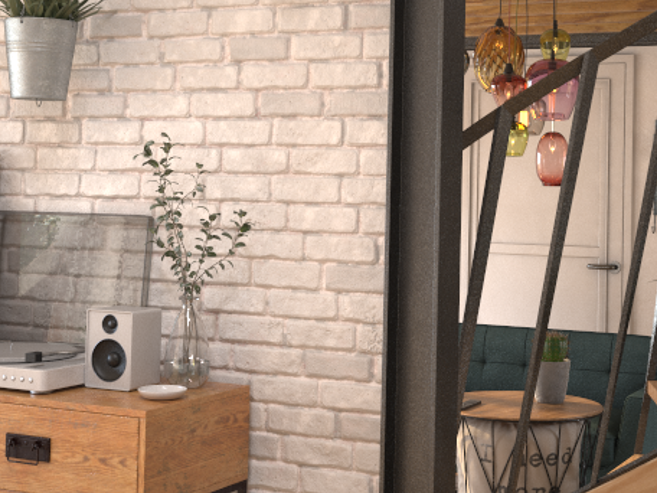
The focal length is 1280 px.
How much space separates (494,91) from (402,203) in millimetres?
2165

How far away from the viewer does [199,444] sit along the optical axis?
3.06m

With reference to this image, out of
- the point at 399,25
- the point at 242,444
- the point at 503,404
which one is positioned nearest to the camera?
the point at 399,25

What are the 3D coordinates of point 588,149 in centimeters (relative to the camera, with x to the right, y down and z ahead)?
(158, -59, 766)

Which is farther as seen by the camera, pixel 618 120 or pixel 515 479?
pixel 618 120

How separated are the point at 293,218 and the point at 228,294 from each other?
271 millimetres

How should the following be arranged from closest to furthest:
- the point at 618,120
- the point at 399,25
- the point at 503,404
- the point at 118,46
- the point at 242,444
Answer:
the point at 399,25
the point at 242,444
the point at 118,46
the point at 503,404
the point at 618,120

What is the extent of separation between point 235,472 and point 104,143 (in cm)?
95

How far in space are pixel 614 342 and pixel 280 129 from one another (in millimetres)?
3410

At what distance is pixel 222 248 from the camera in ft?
10.9

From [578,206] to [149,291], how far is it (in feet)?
15.5

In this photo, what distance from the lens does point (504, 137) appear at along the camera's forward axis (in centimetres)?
313

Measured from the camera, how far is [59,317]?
352 centimetres

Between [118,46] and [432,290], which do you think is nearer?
[432,290]

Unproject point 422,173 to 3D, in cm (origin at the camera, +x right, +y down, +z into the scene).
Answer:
(22, -17, 299)

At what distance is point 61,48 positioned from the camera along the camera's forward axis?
10.8 feet

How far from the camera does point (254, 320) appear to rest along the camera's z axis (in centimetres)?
327

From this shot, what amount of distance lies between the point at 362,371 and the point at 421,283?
282mm

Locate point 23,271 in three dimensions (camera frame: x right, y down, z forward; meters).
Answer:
(-0.83, 0.06, 3.59)

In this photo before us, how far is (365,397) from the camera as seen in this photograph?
313cm

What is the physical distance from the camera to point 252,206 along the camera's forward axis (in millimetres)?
3264

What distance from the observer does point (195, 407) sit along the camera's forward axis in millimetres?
3038

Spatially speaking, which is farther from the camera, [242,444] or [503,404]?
[503,404]
